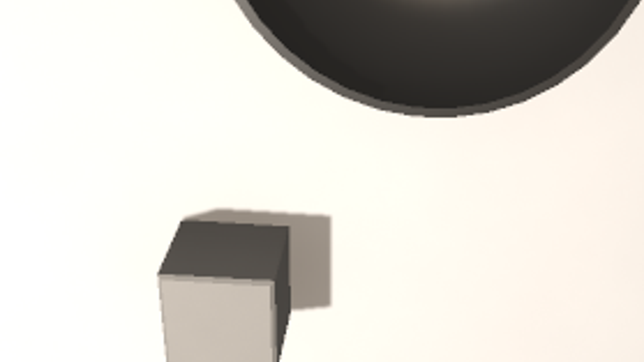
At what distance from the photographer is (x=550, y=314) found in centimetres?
37.7

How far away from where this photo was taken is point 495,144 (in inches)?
13.67

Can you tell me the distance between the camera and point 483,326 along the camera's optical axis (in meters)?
0.38

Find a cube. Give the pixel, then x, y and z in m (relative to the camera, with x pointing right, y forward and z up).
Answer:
[225,296], at (-0.031, 0.343, -0.038)

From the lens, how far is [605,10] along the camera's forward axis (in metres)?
0.30

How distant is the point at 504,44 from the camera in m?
0.32

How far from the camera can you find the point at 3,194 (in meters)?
0.38

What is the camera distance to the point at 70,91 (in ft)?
1.17
